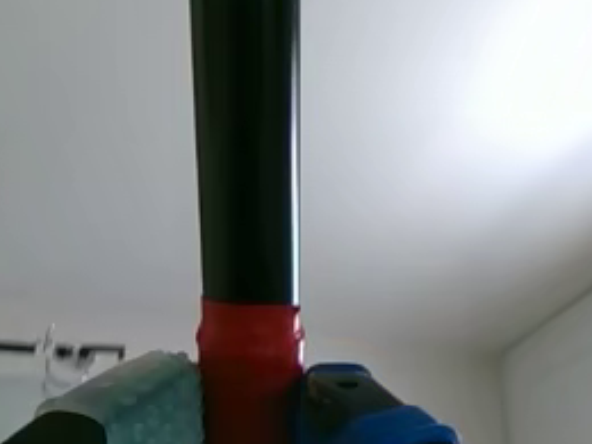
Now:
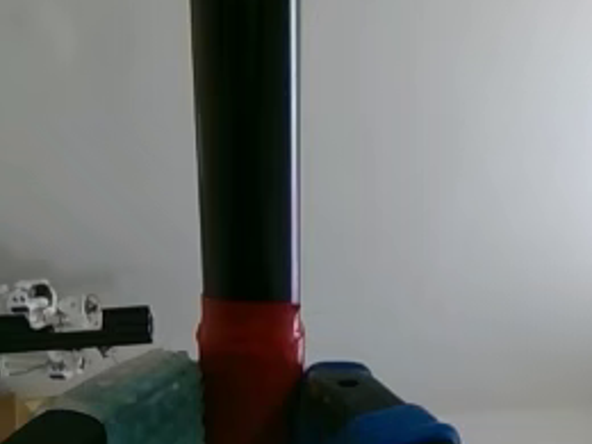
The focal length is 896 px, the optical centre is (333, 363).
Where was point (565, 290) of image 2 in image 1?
[341, 219]
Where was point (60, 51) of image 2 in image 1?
out of view
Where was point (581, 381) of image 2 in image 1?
[334, 313]
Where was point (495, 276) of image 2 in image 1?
hidden
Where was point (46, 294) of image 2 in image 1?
out of view
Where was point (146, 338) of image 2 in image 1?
out of view
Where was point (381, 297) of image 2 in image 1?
[147, 187]
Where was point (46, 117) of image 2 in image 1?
out of view
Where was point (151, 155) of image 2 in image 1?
out of view
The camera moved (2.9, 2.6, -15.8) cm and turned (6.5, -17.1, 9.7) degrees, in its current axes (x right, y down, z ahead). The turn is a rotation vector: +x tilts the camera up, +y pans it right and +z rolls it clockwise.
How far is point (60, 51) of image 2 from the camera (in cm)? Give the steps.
In image 1: out of view, so can't triangulate
Estimated depth ≈ 138.2 cm
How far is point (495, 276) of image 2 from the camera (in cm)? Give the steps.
In image 1: hidden, so can't triangulate
Estimated depth ≈ 208.5 cm
